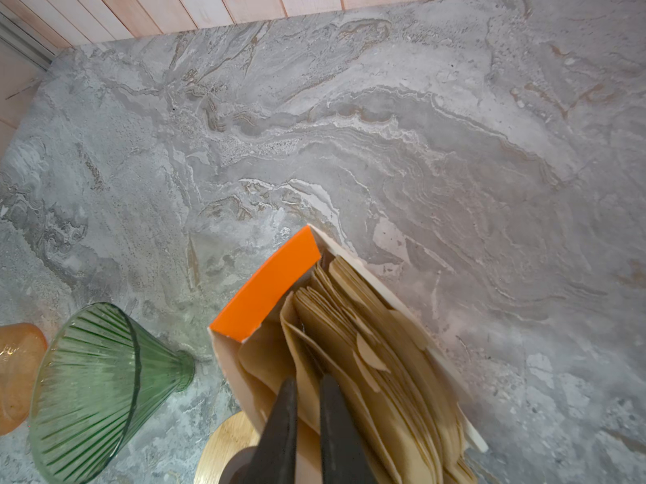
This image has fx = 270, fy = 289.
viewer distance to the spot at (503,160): 198 mm
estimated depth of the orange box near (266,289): 106 mm
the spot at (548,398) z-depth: 160 mm
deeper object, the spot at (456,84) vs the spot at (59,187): The spot at (59,187)
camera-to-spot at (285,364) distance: 112 mm
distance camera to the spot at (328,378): 88 mm
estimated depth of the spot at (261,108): 282 mm
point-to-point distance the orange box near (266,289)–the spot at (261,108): 236 mm
